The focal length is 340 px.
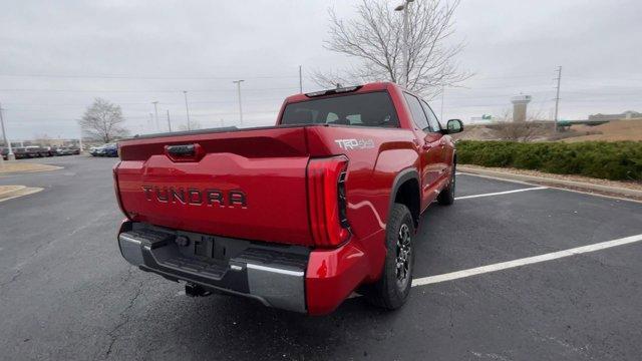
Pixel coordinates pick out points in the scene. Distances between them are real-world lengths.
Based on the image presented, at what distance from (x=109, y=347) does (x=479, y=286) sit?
3100 millimetres

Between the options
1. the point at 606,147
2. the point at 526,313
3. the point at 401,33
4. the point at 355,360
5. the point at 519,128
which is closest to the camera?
the point at 355,360

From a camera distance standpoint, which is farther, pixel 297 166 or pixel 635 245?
pixel 635 245

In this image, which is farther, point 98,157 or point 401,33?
point 98,157

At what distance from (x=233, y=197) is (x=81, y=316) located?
2047 millimetres

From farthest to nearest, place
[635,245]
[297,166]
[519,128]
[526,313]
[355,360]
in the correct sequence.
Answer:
1. [519,128]
2. [635,245]
3. [526,313]
4. [355,360]
5. [297,166]

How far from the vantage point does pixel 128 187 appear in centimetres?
268

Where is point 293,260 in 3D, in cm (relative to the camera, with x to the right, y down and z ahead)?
(-16, 45, 194)

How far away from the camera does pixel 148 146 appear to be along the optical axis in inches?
97.9

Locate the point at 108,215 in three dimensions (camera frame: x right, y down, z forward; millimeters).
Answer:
(-4123, 672, 6680)

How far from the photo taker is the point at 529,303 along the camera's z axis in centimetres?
288

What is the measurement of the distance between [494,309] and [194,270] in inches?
92.7

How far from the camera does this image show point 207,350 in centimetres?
240

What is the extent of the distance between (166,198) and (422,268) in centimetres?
263

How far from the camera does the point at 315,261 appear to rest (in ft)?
6.02

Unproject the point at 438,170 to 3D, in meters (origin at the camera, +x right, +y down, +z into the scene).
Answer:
(1.58, -0.13, 4.60)

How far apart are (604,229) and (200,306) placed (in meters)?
5.32

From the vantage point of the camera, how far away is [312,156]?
1.84 metres

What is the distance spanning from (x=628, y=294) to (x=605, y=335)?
865 mm

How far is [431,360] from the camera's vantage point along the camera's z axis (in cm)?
223

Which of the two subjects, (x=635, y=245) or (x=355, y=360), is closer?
(x=355, y=360)

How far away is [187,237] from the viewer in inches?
97.1

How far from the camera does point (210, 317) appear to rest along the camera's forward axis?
2832mm
